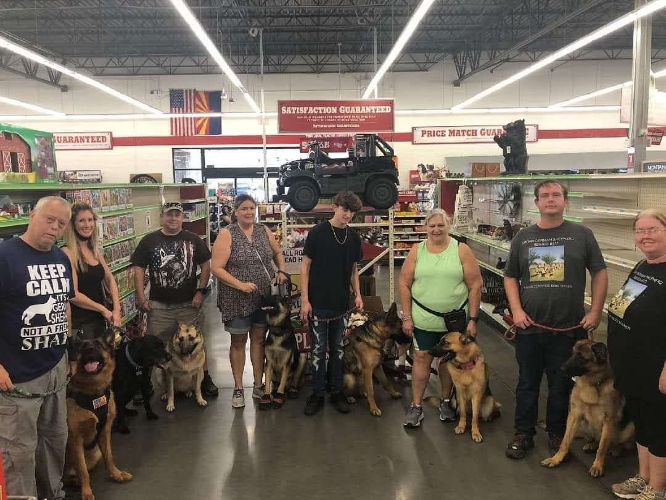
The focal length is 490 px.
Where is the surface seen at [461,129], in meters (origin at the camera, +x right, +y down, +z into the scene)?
(4.02, -3.77, 15.21)

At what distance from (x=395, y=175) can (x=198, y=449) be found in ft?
16.5

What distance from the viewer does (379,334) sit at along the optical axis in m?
4.04

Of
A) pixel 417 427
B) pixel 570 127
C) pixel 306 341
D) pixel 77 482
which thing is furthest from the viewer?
pixel 570 127

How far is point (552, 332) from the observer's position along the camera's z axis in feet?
10.2

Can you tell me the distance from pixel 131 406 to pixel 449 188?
544 cm

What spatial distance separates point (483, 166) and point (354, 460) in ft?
15.5

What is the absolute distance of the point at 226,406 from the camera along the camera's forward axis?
4258mm

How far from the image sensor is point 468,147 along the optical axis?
55.8ft

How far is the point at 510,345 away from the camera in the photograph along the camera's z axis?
5797 mm

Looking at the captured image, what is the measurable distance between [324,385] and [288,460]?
3.32ft

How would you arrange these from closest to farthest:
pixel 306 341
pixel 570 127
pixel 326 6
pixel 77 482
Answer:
pixel 77 482 → pixel 306 341 → pixel 326 6 → pixel 570 127

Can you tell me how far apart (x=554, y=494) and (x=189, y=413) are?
2824 mm

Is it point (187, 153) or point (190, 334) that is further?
point (187, 153)

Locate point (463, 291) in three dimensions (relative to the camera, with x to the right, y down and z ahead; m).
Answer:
(0.96, 0.30, 3.56)

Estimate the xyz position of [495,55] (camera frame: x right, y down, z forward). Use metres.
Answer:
(5.32, -6.35, 15.93)

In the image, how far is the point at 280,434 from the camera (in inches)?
146

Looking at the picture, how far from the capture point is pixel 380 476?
10.3 feet

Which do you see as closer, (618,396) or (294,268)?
(618,396)

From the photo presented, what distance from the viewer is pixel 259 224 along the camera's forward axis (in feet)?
13.9

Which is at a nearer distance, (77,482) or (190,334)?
(77,482)

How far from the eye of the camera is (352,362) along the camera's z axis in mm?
4277

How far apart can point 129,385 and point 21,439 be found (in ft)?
4.70
